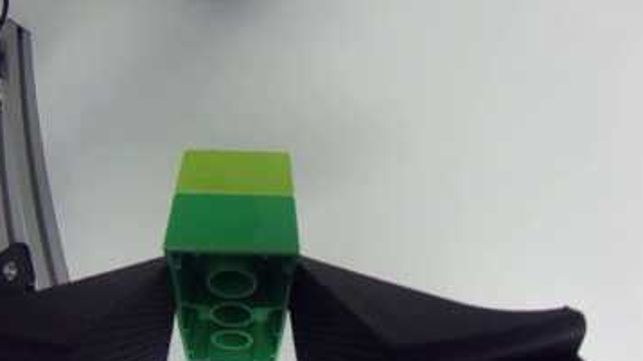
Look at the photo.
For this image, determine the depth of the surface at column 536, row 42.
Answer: Around 256 mm
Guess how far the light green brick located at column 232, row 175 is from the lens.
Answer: Around 115 mm
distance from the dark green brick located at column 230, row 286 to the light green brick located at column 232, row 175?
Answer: Around 32 mm
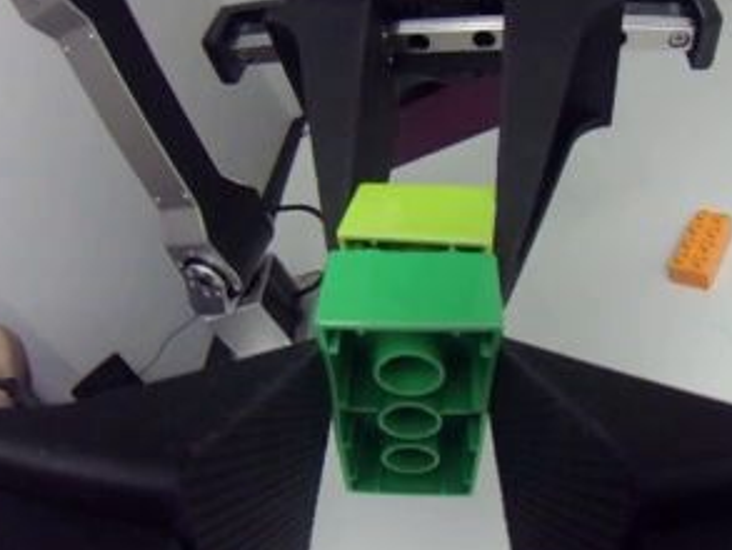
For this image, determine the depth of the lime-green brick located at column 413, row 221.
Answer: Around 119 mm
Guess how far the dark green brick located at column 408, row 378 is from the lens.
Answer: Around 114 mm
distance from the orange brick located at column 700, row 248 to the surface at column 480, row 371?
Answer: Around 355 mm
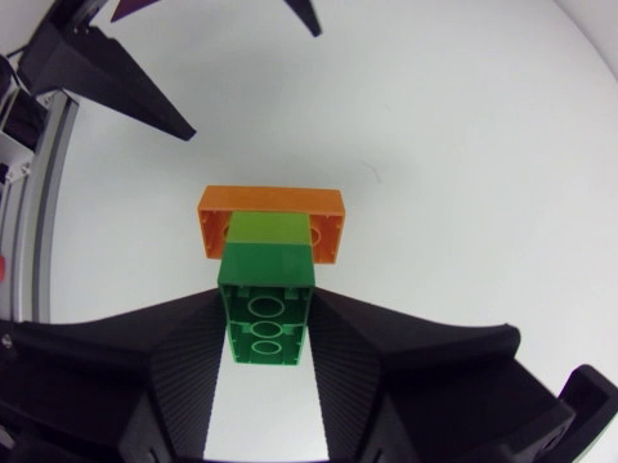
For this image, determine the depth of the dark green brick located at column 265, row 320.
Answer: Around 101 mm
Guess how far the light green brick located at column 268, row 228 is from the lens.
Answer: Around 116 mm
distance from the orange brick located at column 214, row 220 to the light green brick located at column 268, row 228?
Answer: Around 35 mm
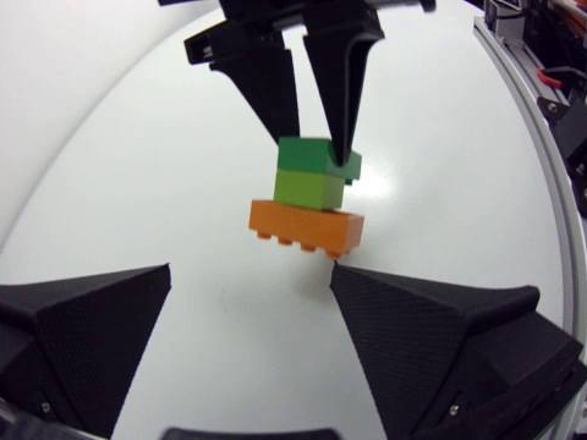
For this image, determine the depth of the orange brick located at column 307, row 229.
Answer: Around 150 mm
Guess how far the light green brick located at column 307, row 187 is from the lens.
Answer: Around 149 mm
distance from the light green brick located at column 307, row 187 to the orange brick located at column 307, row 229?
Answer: Around 22 mm
